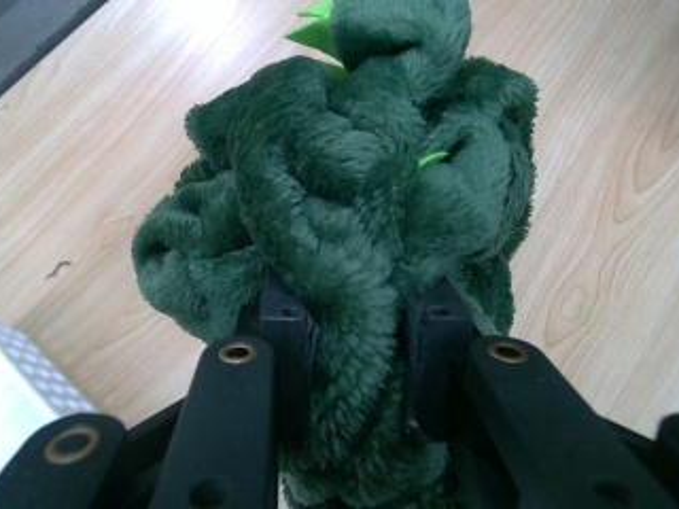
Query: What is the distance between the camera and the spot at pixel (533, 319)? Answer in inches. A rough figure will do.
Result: 11 inches
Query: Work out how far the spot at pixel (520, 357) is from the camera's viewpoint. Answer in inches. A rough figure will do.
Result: 3 inches
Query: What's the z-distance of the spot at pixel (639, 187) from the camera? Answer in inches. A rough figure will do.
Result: 13 inches
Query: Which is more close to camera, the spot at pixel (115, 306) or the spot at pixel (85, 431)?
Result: The spot at pixel (85, 431)
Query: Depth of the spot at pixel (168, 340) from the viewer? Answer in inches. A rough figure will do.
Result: 12 inches
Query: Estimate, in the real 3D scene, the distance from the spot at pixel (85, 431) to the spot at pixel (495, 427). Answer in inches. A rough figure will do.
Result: 2 inches
